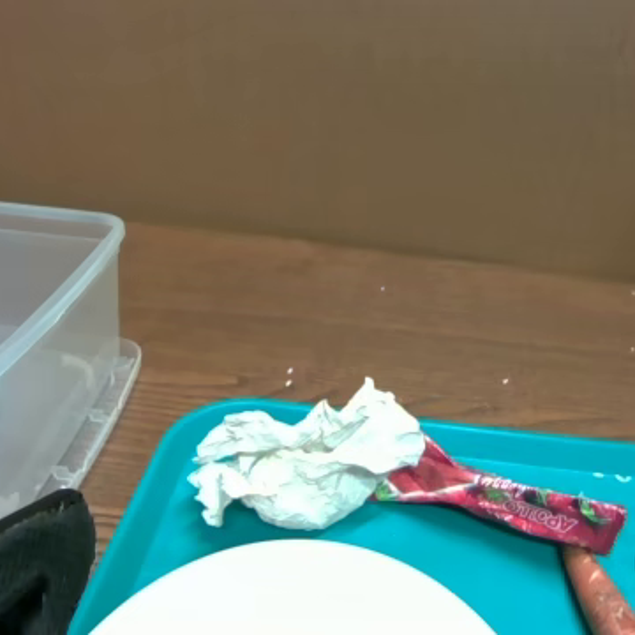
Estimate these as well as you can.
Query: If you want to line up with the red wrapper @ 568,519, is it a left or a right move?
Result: Right
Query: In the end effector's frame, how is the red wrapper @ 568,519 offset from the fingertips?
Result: Right by 10.0 cm, down by 14.2 cm, forward by 14.1 cm
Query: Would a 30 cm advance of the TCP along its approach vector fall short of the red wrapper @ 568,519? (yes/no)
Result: No
